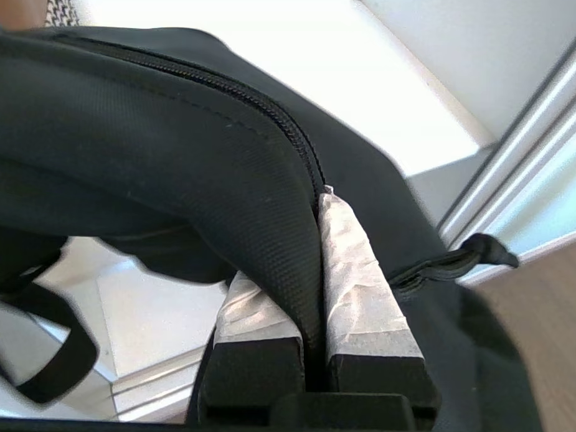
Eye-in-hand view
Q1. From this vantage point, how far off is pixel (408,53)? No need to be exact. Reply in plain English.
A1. The picture puts pixel (408,53) at a depth of 891 mm.

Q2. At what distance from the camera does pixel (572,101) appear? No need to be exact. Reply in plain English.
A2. From the viewpoint of this photo, pixel (572,101) is 568 mm away.

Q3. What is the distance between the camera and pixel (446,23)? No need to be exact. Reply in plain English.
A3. Looking through the camera, pixel (446,23) is about 768 mm away.

